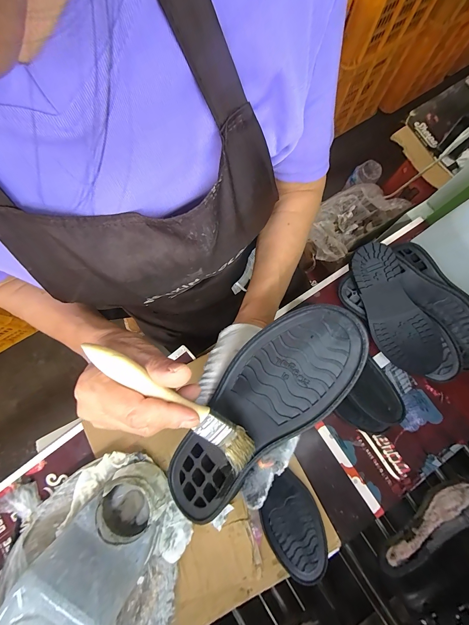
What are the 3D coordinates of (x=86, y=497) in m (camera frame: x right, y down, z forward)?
(-0.201, 0.251, 0.362)

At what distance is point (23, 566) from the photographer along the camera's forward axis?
345 millimetres

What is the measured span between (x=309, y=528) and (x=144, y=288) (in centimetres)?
38.5

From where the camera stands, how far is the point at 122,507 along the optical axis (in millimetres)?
353

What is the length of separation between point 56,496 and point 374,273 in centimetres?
54.3

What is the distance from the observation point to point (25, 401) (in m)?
1.208

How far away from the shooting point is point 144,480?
33.0 centimetres

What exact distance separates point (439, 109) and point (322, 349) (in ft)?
4.486

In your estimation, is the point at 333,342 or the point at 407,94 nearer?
the point at 333,342

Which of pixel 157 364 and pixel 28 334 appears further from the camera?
pixel 28 334

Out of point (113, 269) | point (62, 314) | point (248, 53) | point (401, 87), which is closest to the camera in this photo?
point (248, 53)

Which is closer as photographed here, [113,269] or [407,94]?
[113,269]

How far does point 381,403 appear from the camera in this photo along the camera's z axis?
393 mm

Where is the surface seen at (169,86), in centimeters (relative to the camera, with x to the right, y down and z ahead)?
(-3.8, -13.2, 15.6)

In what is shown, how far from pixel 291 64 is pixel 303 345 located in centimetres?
18.4

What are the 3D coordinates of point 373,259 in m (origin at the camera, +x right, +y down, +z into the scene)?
(0.203, -0.077, 0.389)

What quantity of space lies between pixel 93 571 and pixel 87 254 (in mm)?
332

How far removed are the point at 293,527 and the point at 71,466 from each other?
0.333 m

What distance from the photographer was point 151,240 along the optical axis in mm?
207

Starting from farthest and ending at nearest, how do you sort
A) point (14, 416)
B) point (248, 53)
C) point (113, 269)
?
point (14, 416) → point (113, 269) → point (248, 53)

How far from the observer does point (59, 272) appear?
0.728 feet

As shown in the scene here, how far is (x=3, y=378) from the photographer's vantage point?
121.1cm

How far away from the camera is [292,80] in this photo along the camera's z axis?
0.172 metres
